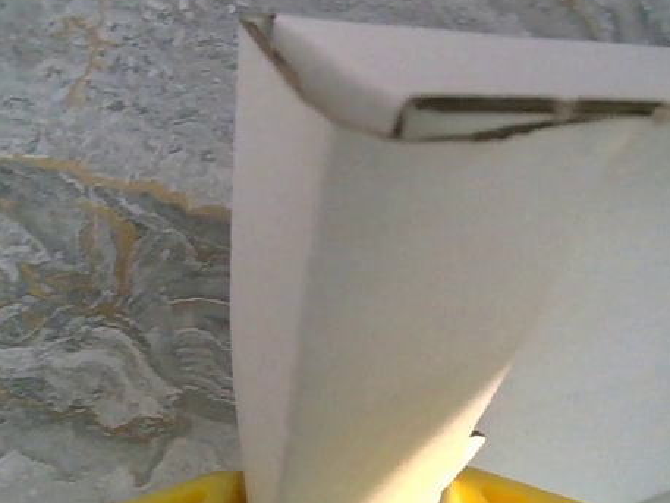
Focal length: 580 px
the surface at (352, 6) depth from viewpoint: 5.9 in
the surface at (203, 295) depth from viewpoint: 5.3 in
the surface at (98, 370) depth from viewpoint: 5.0 in
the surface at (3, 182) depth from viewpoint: 4.8 in
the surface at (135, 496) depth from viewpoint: 5.1 in
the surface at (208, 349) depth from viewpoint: 5.3 in
